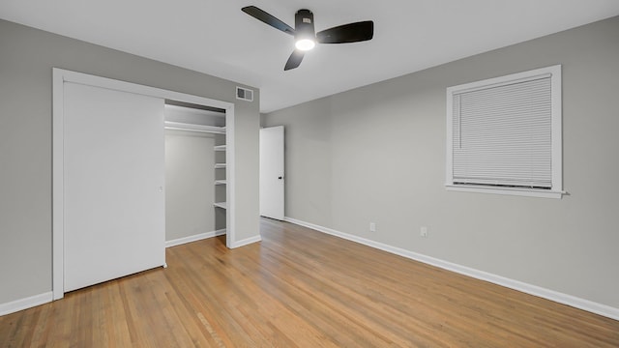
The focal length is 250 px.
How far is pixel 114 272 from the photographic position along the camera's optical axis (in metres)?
2.80

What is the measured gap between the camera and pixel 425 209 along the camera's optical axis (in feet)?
11.0

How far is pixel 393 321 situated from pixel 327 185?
111 inches

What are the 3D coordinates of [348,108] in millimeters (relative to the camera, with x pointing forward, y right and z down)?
(4277, 669, -1115)

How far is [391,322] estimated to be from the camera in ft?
6.86

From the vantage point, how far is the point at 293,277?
290cm

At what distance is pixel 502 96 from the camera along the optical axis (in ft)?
8.99

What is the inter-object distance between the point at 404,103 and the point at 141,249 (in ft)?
12.8

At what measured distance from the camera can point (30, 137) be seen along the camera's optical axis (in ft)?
7.54

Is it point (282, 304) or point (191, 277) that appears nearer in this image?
point (282, 304)

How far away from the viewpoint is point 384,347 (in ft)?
5.90

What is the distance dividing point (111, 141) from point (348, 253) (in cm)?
326

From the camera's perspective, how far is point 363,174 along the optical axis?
13.4 ft

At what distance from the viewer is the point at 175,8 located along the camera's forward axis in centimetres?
204

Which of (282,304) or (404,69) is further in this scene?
(404,69)

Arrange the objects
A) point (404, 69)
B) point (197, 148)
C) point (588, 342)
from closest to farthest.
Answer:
point (588, 342)
point (404, 69)
point (197, 148)

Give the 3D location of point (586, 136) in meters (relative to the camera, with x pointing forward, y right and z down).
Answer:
(2.29, 2.53, -0.34)

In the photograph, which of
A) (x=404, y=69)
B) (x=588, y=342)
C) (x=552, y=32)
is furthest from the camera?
(x=404, y=69)

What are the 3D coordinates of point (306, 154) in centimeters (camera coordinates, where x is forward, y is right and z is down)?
(510, -7, -40)

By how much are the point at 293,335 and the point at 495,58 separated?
135 inches

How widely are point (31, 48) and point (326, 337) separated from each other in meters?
3.62

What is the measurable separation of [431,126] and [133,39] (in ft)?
11.6

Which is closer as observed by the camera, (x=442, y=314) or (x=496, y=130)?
(x=442, y=314)
